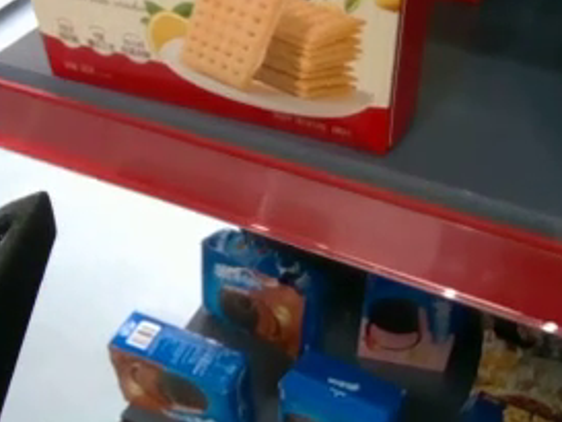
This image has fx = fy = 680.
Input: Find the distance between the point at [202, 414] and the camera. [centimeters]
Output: Depth: 64.5 cm.
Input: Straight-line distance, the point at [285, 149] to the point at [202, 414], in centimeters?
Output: 38.5 cm
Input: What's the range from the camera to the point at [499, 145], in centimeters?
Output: Approximately 34.5 cm.
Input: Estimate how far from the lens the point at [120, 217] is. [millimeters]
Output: About 1525 mm.
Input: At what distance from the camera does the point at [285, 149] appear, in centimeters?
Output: Close to 34.6 cm.
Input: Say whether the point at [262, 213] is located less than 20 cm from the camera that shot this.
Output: Nope.
